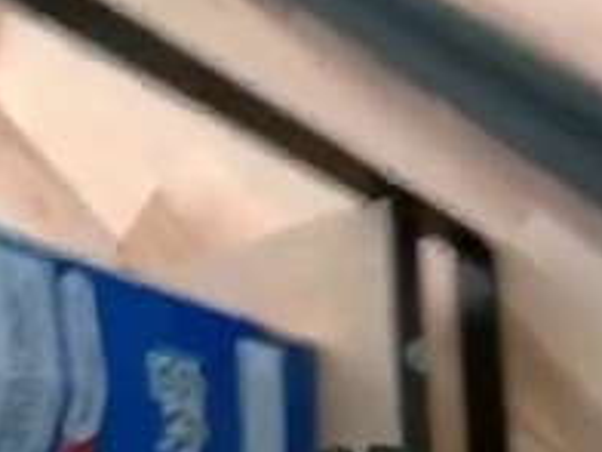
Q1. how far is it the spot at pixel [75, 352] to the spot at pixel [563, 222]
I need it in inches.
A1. Straight line: 5.3 inches.

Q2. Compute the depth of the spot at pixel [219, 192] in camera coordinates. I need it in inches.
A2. I'd say 12.2 inches.

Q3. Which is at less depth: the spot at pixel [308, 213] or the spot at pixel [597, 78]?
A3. The spot at pixel [597, 78], it seems.

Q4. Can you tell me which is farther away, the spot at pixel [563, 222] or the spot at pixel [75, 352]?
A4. The spot at pixel [563, 222] lies farther out.

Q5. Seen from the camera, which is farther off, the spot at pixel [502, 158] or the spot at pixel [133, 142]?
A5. The spot at pixel [133, 142], by depth.

